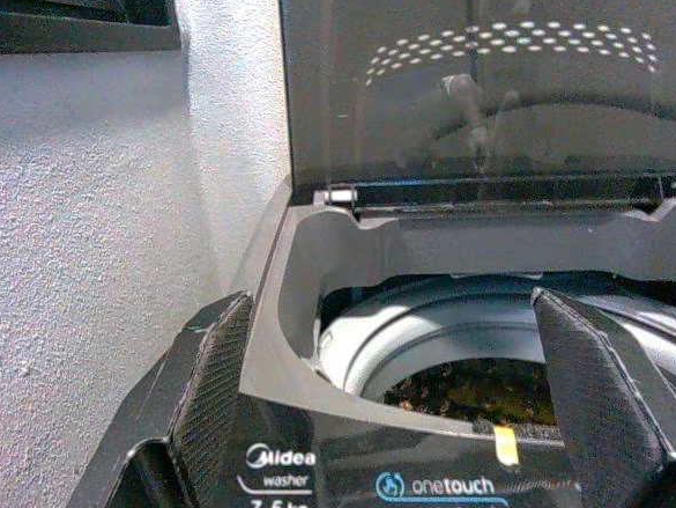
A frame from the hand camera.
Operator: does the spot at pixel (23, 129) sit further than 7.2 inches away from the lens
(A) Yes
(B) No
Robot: (A) Yes
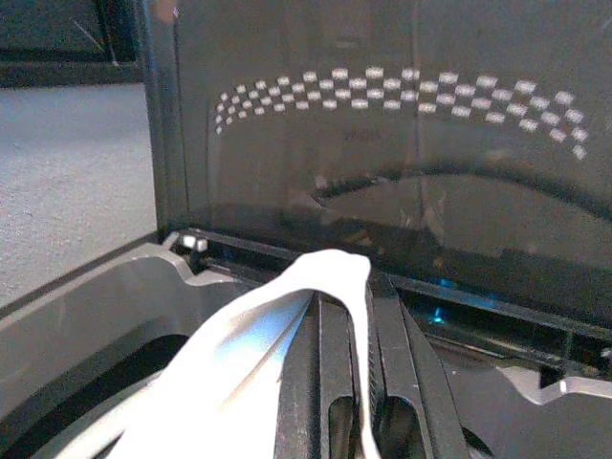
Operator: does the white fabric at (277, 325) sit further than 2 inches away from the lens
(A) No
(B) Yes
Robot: (B) Yes
